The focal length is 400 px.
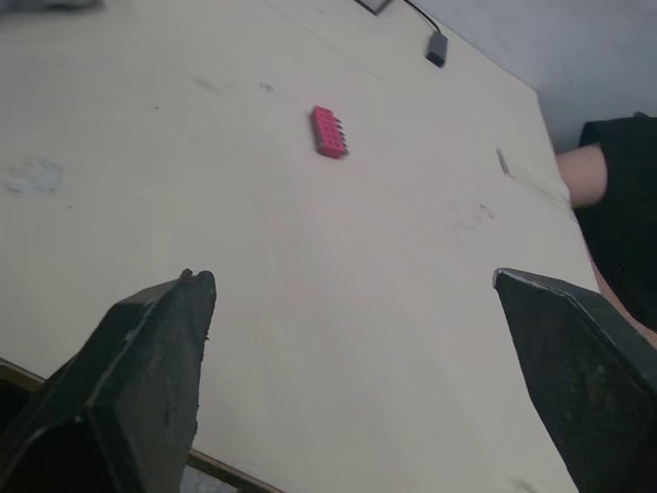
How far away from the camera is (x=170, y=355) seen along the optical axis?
2.75 inches

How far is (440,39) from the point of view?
624 millimetres

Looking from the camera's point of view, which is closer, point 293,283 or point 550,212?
point 293,283

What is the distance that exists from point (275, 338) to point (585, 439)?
133mm

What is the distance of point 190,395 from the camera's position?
0.081m

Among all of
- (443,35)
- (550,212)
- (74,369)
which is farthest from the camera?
(443,35)

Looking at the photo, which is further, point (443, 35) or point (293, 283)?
point (443, 35)

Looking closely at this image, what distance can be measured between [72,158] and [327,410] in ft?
0.554

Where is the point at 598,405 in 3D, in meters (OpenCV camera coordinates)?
(0.043, 0.025, 0.064)

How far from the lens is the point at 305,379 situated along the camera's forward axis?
6.91 inches

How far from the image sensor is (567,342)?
0.072 m

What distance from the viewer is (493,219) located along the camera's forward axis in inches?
14.65

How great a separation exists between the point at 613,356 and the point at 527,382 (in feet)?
0.091

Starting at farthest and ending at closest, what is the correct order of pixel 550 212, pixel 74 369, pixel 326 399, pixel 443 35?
pixel 443 35 > pixel 550 212 > pixel 326 399 > pixel 74 369

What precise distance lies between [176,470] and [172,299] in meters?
0.030

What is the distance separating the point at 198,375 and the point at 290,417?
85mm

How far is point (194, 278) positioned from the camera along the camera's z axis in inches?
3.61

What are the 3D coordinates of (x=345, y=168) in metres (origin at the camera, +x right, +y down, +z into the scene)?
(0.013, -0.059, 0.301)

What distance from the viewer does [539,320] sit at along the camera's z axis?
0.080 meters

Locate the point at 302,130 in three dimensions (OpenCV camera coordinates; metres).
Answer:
(-0.019, -0.088, 0.304)

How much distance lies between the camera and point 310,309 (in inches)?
7.92

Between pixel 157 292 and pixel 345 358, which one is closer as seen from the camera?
pixel 157 292

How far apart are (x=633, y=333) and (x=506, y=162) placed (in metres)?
0.467
